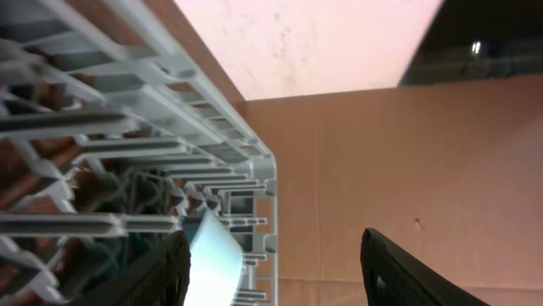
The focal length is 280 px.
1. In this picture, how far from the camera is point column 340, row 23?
Roughly 41.9 centimeters.
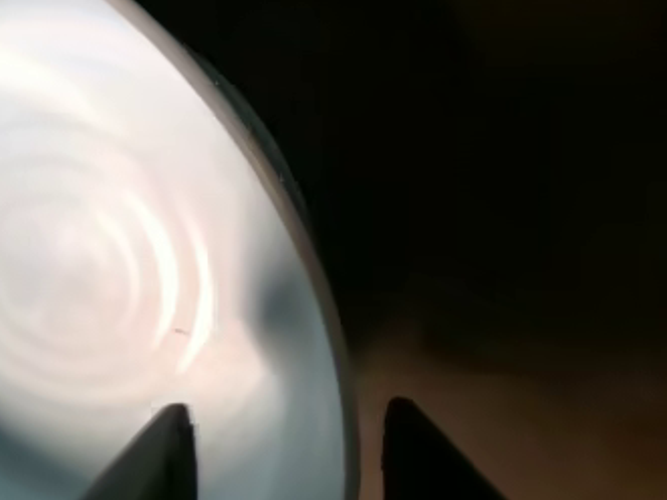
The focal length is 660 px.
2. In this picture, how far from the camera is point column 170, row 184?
Roughly 10.3 centimeters.
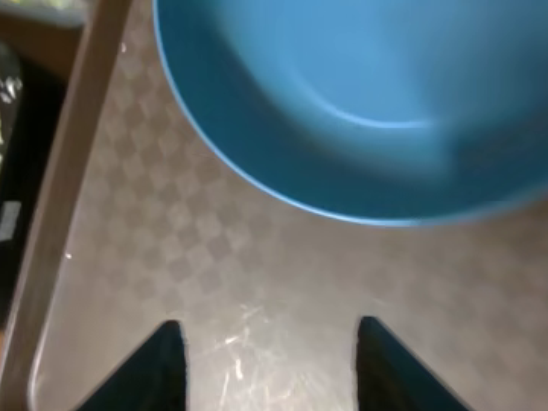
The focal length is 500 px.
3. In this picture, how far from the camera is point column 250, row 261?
Roughly 24.7 centimeters.
